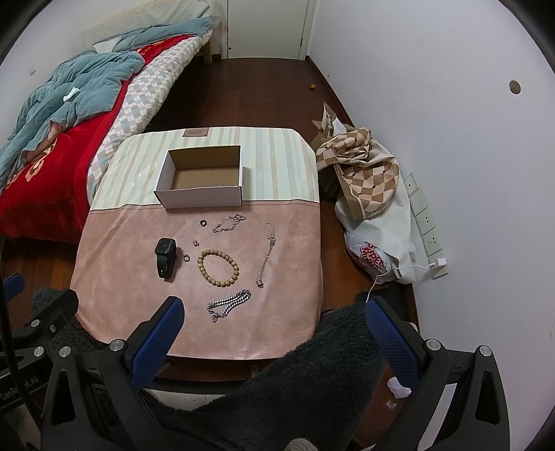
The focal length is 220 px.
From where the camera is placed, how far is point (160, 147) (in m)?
0.535

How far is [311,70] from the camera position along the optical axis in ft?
6.055

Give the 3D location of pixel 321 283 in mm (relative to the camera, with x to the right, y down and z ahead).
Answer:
(94, 123, 440)

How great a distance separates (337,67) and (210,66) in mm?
1309

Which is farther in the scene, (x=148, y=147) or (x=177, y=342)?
(x=148, y=147)

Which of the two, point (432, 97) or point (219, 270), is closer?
point (219, 270)

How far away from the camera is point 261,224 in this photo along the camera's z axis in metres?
0.455

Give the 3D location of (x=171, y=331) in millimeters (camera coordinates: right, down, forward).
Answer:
(-51, 51, 87)

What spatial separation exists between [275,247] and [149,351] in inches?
14.71

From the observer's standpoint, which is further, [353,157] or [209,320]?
[353,157]

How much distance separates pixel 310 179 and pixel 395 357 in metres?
0.487

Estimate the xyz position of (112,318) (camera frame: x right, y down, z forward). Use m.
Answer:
(-0.344, 0.188, 0.322)

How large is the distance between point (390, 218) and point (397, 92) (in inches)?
24.54

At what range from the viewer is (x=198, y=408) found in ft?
0.887

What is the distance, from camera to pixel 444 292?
24.12 inches

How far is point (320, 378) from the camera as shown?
24.9 centimetres

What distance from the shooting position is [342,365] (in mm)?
256

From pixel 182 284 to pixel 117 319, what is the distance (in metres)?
0.175

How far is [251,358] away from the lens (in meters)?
0.333

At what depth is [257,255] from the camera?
42.4 cm

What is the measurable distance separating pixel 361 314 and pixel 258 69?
2.231m

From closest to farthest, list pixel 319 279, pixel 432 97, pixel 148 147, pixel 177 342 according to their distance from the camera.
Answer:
pixel 177 342 < pixel 319 279 < pixel 148 147 < pixel 432 97

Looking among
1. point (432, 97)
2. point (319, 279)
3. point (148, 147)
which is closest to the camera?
point (319, 279)
